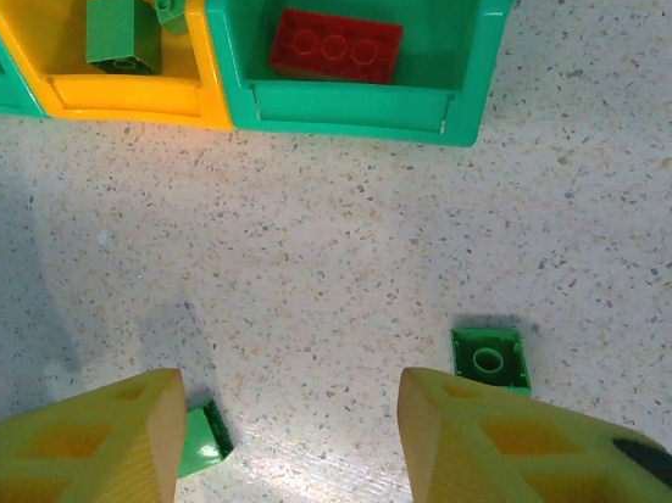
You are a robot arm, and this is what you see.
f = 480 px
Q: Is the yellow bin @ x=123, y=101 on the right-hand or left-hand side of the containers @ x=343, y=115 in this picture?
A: left
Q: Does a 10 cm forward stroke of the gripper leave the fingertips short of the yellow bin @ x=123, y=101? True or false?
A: True.
